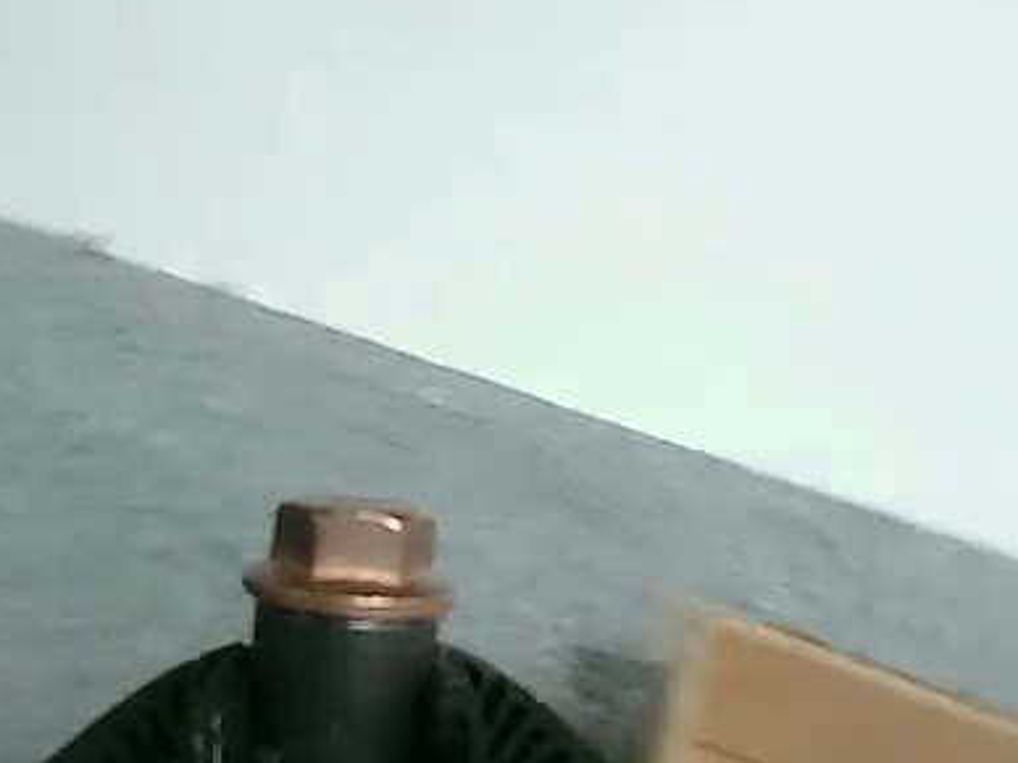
Query: Quick check: width of the copper bolt located at (348,556)?
Result: 1.2 centimetres
Query: Quick question, how long is the copper bolt located at (348,556)?
Result: 1.7 centimetres
